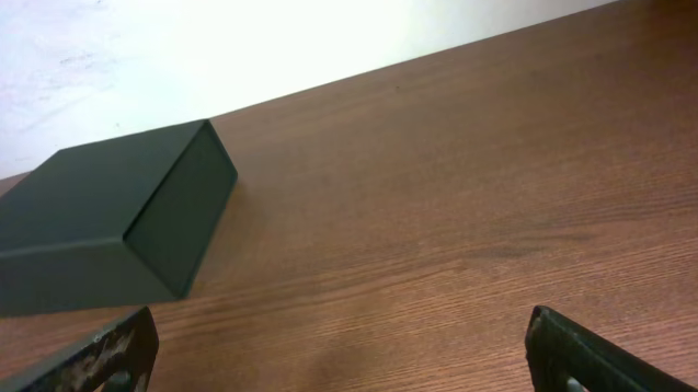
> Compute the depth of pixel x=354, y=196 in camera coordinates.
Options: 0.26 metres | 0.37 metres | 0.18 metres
0.37 metres
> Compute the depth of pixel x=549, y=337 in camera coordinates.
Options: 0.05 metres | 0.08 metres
0.08 metres
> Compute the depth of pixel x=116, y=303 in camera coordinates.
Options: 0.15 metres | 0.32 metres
0.32 metres
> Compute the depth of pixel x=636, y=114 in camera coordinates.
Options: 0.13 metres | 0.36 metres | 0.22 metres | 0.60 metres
0.36 metres
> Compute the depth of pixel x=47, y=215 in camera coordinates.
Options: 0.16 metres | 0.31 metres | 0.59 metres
0.31 metres
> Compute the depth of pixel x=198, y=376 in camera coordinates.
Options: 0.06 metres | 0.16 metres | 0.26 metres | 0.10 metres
0.26 metres
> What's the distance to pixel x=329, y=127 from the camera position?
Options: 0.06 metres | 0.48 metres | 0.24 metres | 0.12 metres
0.48 metres
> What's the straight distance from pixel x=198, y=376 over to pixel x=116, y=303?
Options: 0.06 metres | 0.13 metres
0.13 metres
